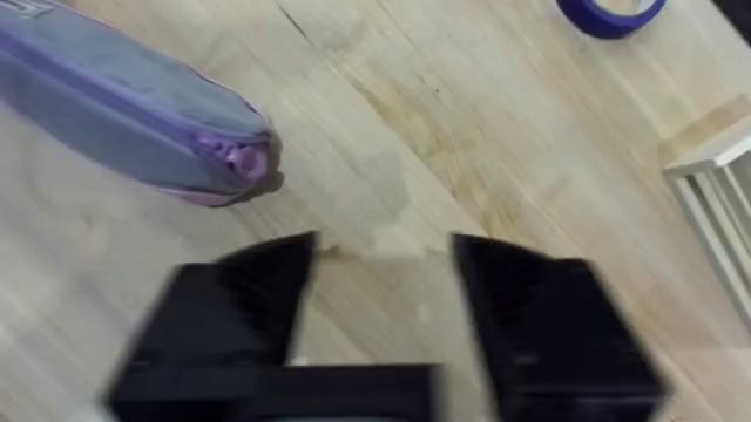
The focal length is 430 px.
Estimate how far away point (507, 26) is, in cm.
36.8
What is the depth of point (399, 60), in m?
0.350
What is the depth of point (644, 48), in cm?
38.7
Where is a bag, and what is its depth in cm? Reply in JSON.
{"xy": [115, 99], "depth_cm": 22.7}
